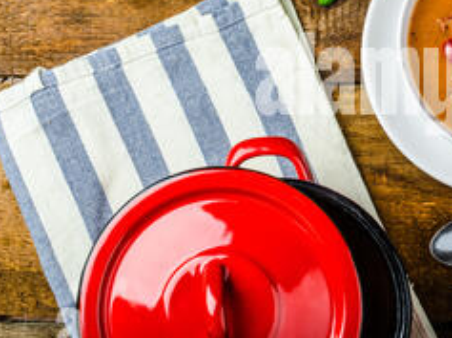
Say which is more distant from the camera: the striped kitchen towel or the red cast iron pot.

striped kitchen towel

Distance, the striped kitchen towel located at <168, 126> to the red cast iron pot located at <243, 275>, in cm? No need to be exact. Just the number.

22

